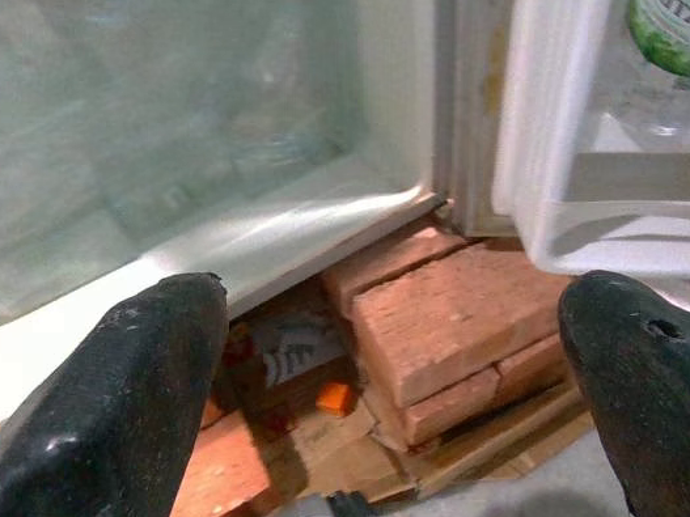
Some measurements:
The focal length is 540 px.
the spot at pixel (224, 318) or the spot at pixel (87, 211) farther away = spot at pixel (87, 211)
the spot at pixel (18, 53) z-depth (cm) = 32.6
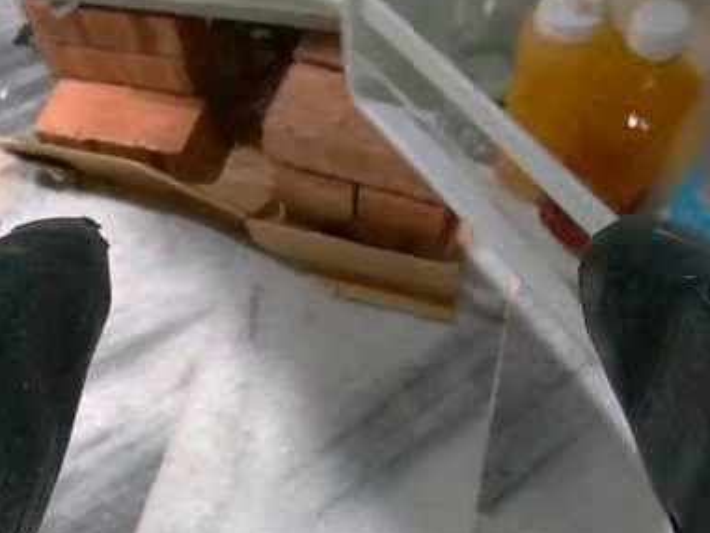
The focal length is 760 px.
the spot at pixel (595, 466) or the spot at pixel (556, 239) farther away = spot at pixel (595, 466)
the spot at pixel (172, 286) z-depth (cm) = 90.4
